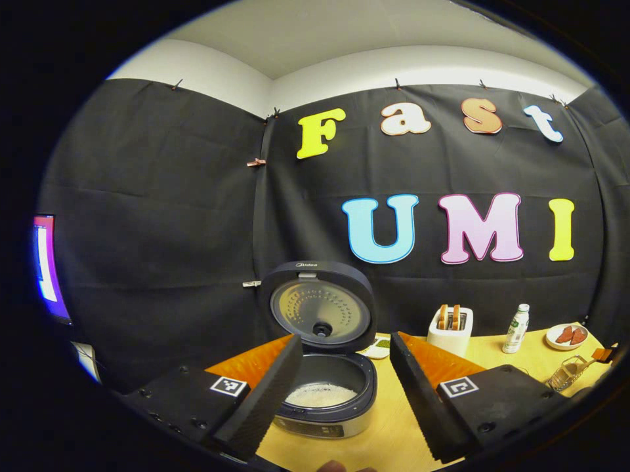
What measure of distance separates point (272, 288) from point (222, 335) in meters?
0.78

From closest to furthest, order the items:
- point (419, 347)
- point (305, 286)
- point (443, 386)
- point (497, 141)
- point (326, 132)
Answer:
point (443, 386) < point (419, 347) < point (305, 286) < point (497, 141) < point (326, 132)

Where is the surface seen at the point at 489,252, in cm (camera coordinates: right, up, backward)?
(67.9, -7.4, -61.2)

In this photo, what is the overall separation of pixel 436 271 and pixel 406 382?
2.619ft

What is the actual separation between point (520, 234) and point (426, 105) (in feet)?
2.71

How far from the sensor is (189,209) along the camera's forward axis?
0.85m

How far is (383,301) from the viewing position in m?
0.85

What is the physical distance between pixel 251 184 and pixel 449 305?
1.23m

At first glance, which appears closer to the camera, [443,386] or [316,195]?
[443,386]

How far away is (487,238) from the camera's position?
61.9 cm

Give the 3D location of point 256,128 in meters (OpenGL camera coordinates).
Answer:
(-0.410, 0.784, -1.170)

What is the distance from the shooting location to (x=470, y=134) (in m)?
0.64

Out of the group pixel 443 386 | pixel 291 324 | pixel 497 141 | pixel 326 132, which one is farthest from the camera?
pixel 326 132

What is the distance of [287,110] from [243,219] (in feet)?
2.82

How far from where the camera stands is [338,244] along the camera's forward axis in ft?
3.16

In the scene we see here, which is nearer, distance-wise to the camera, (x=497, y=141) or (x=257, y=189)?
(x=497, y=141)

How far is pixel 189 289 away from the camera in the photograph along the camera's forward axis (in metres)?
0.81

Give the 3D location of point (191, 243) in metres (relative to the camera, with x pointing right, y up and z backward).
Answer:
(-0.574, -0.036, -0.854)

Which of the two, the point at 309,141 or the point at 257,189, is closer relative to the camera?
the point at 309,141

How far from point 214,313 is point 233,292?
16.5 cm

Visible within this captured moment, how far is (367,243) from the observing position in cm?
89.4

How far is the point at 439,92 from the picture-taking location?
2.296 ft

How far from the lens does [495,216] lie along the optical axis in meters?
0.60
